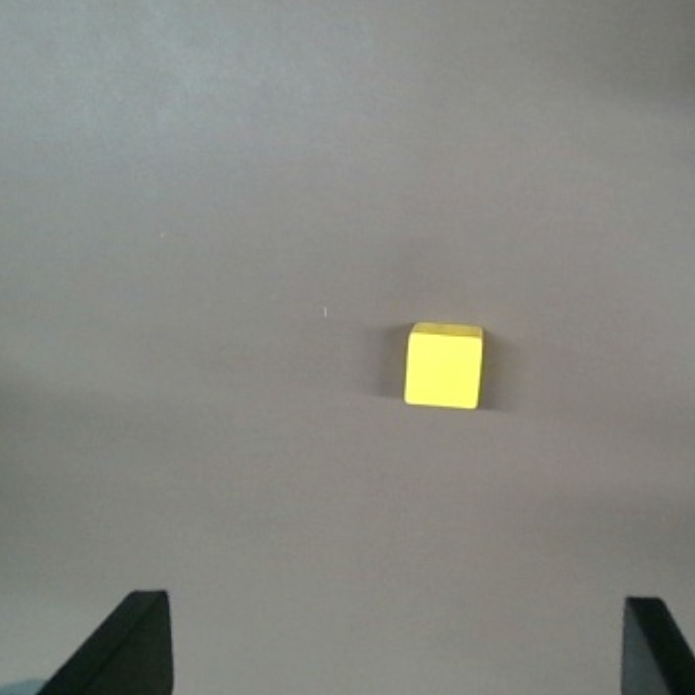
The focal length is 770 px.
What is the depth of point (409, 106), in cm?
54.0
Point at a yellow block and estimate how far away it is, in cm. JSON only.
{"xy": [443, 357], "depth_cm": 51.4}
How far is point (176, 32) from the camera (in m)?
0.54
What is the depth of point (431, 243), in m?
0.56
